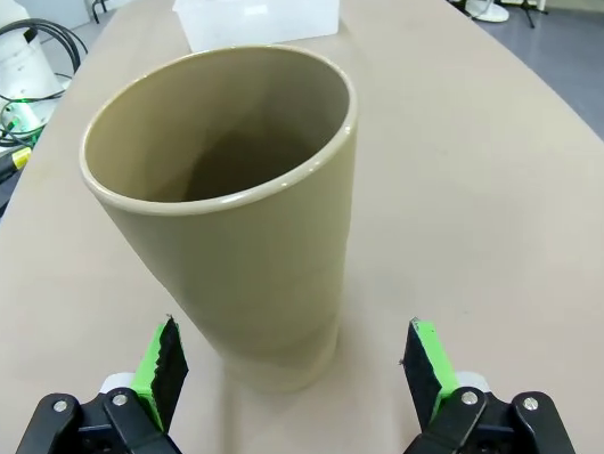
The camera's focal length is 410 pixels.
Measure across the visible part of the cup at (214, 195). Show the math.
True span: about 10.9 cm
Edges: (204, 334), (225, 49)
Span in pixels = sqrt((225 - 204)^2 + (334 - 49)^2) = 286 px
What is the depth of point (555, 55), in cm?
216.1
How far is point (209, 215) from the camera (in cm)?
9.1
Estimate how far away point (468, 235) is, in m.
0.269
